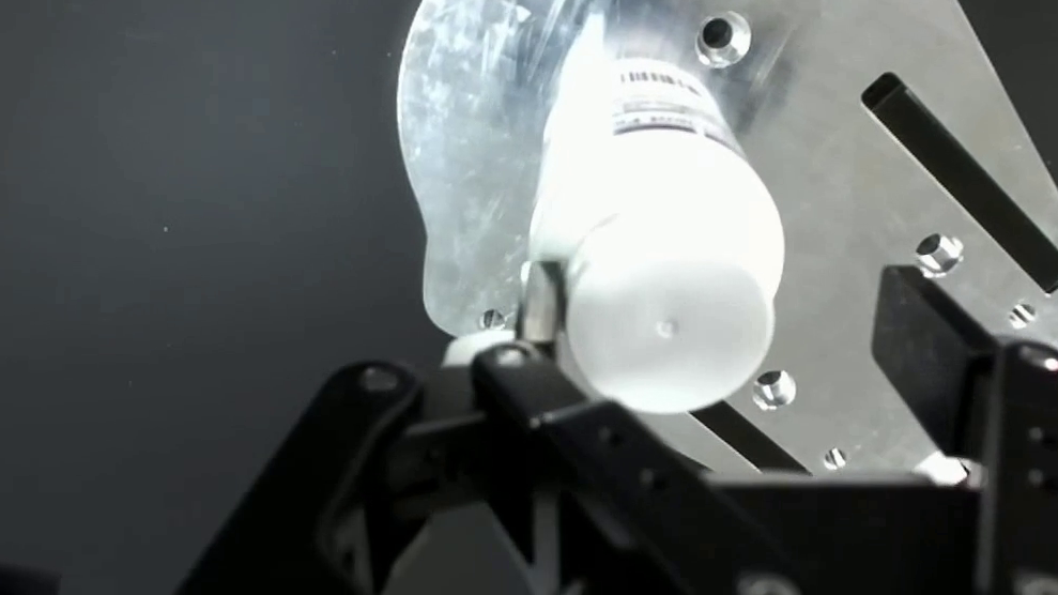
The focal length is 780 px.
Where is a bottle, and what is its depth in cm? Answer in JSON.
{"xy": [656, 218], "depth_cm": 14.7}
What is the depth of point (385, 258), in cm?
27.3
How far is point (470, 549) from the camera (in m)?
0.324
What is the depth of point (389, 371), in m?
0.115
